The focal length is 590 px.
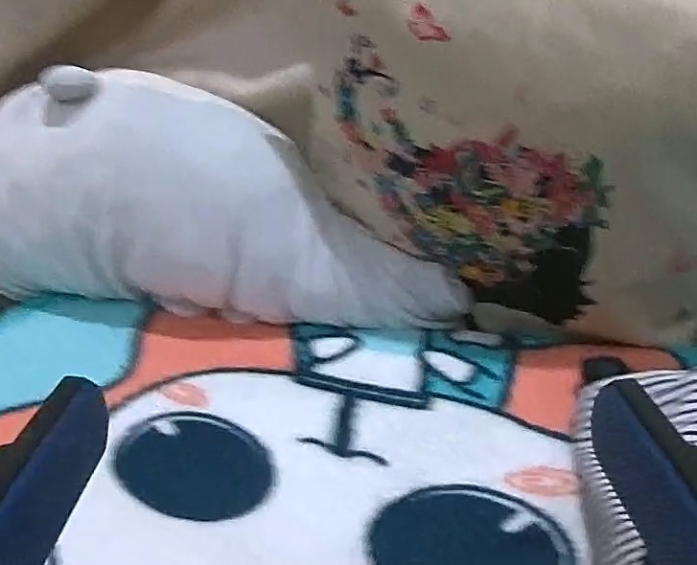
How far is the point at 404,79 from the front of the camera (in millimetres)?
337

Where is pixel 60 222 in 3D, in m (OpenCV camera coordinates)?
(-0.225, -0.042, 0.423)

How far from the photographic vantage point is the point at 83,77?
1.318 feet

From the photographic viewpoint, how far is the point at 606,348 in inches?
16.36

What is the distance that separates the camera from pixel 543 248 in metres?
0.364

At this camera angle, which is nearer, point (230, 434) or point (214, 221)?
point (230, 434)

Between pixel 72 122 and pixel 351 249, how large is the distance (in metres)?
0.238

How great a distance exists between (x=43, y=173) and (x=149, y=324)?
5.92 inches

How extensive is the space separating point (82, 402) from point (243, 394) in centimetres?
29.6

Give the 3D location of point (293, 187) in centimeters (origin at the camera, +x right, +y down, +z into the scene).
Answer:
(-3.9, -6.8, 41.9)

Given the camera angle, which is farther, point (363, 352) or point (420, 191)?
point (363, 352)

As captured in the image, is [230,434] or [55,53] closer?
[230,434]

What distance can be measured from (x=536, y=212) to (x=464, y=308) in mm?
113

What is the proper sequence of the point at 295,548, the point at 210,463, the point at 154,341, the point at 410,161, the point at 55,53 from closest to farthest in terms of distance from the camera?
1. the point at 295,548
2. the point at 210,463
3. the point at 410,161
4. the point at 154,341
5. the point at 55,53

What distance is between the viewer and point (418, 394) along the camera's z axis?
0.389 meters

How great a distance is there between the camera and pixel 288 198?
415mm

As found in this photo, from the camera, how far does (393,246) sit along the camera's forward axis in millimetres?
438

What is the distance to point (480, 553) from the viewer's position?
27.1 centimetres

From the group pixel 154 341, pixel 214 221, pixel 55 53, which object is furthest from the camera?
pixel 55 53

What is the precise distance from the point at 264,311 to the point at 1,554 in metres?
0.380

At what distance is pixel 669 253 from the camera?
349 mm

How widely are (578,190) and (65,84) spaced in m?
0.374

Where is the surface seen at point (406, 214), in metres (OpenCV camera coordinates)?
(0.040, -0.046, 0.399)
